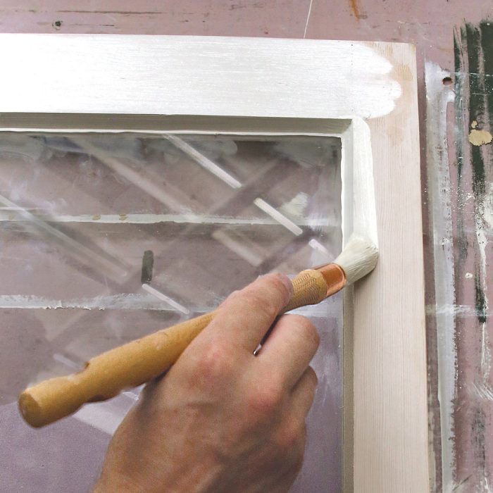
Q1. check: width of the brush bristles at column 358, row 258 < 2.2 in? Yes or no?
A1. yes

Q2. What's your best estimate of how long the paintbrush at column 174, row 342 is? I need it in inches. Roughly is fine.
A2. about 8 in

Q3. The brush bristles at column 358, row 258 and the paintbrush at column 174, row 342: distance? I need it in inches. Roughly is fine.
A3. about 6 in

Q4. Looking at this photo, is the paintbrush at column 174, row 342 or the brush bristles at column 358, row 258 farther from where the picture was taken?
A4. the brush bristles

